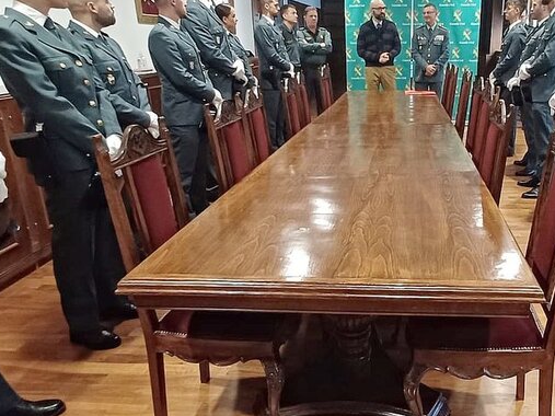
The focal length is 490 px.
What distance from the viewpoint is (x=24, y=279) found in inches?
121

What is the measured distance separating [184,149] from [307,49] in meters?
3.75

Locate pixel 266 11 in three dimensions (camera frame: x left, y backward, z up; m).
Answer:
(0.07, -5.80, 2.28)

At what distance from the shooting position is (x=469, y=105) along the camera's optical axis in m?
3.56

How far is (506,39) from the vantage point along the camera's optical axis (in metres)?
5.00

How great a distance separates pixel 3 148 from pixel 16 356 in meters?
1.24

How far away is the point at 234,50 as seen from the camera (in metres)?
4.44

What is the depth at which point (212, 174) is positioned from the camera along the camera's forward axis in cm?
430

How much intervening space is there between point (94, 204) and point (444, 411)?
1606mm

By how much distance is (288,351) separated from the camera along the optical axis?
2.03m

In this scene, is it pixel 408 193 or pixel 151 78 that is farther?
pixel 151 78

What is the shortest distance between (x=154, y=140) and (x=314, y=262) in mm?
801

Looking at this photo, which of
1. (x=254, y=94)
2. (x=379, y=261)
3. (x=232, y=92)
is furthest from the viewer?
(x=232, y=92)

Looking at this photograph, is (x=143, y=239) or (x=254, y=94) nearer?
(x=143, y=239)

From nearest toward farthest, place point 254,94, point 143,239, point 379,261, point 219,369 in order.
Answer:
point 379,261
point 143,239
point 219,369
point 254,94

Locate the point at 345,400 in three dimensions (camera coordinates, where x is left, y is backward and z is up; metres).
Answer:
(-0.25, -1.70, -0.66)

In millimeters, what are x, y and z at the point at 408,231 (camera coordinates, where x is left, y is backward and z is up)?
(-375, -1333, -65)

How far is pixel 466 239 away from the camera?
125 cm

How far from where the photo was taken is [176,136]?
12.1ft

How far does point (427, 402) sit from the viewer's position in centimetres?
166

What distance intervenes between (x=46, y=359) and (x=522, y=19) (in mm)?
5296

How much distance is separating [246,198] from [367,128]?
1.41 meters

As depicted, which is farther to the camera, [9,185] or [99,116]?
[9,185]
